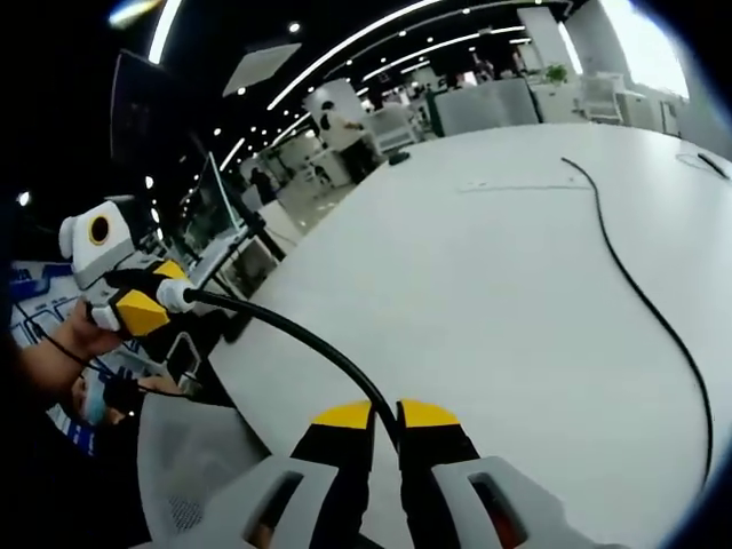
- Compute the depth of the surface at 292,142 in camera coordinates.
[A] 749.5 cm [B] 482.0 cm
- B
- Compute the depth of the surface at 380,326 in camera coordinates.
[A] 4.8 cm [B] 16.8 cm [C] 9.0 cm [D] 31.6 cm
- D
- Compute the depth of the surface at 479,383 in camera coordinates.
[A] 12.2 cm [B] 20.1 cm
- B
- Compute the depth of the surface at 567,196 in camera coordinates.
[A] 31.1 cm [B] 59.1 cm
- A
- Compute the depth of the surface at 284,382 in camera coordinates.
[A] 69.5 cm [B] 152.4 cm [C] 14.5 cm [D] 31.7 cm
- D
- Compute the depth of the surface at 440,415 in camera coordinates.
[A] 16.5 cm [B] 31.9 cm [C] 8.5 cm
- C
